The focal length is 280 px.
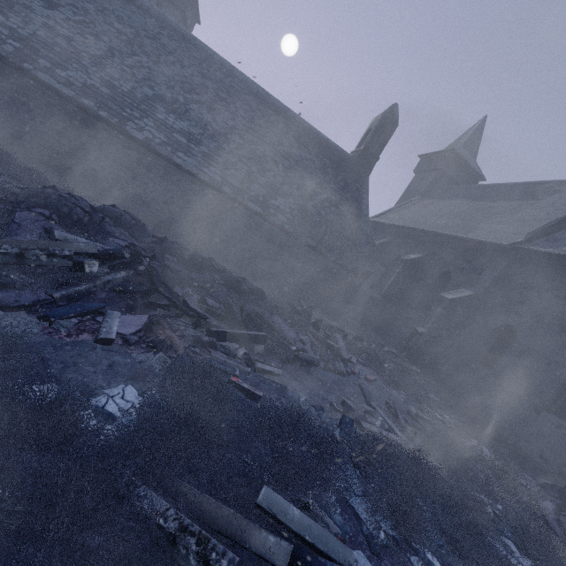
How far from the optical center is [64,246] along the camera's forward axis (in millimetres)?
4938

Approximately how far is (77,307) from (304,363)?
207 inches

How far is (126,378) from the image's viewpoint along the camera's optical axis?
12.3 ft

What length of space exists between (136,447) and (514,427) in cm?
1204

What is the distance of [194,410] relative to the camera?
3.51 meters

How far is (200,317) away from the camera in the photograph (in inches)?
228

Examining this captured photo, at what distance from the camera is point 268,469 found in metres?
3.24

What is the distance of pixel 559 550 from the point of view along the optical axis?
17.1 feet

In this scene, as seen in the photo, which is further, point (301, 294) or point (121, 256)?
point (301, 294)

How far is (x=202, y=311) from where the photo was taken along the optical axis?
579cm

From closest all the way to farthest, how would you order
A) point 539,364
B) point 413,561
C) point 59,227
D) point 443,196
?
point 413,561 < point 59,227 < point 539,364 < point 443,196

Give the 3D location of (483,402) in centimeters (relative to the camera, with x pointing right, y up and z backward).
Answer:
(764, -457, -1079)

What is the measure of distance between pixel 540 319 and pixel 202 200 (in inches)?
538

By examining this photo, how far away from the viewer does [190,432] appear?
3.05 meters

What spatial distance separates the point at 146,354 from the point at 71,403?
5.55ft

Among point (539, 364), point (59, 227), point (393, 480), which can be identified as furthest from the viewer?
point (539, 364)

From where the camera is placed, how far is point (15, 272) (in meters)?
4.27

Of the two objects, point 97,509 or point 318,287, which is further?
point 318,287

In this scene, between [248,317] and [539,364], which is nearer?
[248,317]

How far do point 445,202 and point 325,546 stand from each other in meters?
23.0

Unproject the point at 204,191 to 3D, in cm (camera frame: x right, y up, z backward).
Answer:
(-318, 372, -1150)

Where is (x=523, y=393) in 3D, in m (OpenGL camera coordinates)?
(8.37, -3.84, -9.86)

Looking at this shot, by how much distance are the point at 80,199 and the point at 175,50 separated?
37.0 ft
